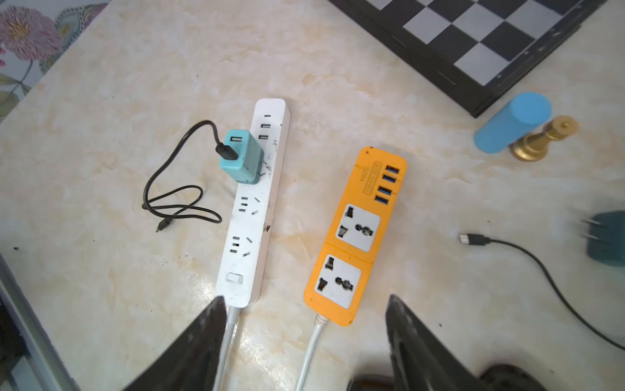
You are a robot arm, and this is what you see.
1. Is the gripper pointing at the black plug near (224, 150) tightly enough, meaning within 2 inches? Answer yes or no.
no
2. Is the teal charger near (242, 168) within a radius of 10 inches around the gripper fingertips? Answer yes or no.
yes
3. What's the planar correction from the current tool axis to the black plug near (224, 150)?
left by 2.9 inches and up by 1.1 inches
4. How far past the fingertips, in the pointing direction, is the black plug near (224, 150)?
about 5.1 inches
